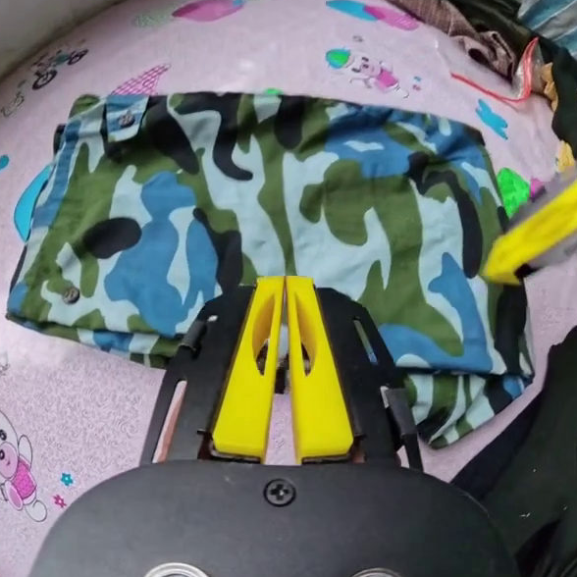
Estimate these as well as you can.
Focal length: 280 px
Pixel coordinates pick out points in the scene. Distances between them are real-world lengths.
How far is point <366, 393> located from point <108, 415>?
Answer: approximately 24.7 centimeters
What is the distance between the camera and point <438, 356>?
Answer: approximately 21.9 centimeters
What's the spatial distance between point <346, 81> and point <71, 307>?
Answer: approximately 45.7 centimeters
Tell me which of point <325, 165> and point <71, 307> is more distant from the lens.
Answer: point <325, 165>
how far behind point <366, 393>, depth-wise, is point <346, 81>?
Answer: approximately 27.0 centimeters
